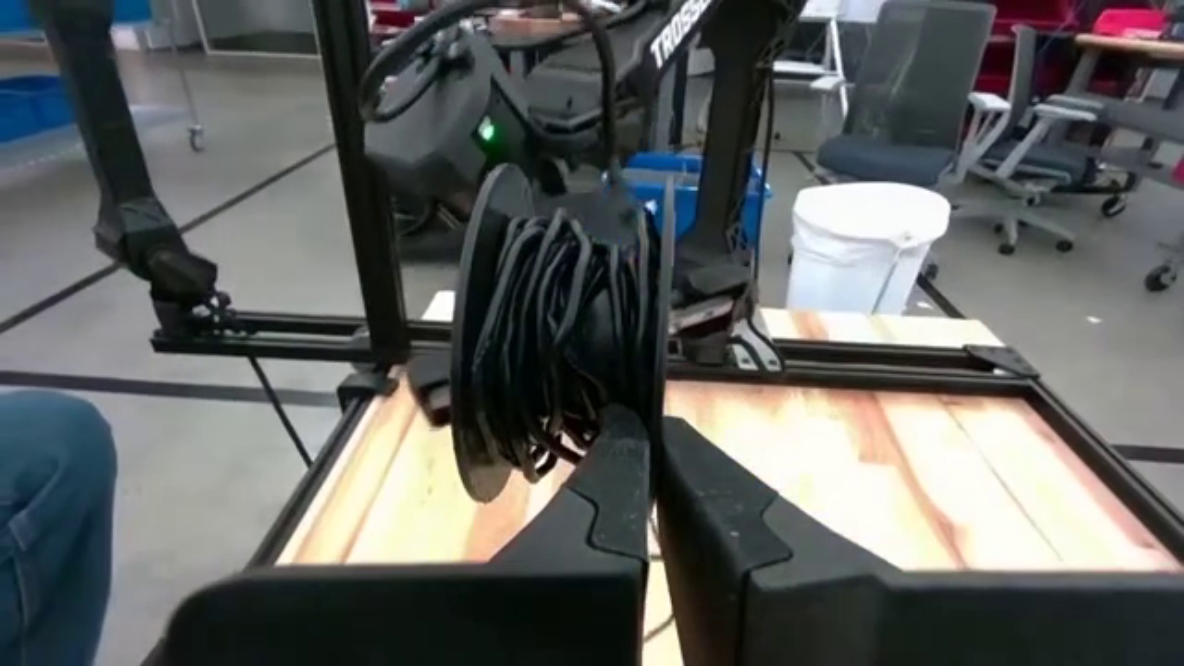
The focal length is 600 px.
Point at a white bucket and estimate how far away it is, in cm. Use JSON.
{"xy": [870, 224], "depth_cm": 164.0}
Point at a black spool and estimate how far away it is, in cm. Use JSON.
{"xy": [504, 204], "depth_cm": 13.0}
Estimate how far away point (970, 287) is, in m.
2.695
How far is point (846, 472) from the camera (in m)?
0.561
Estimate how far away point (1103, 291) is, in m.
2.724
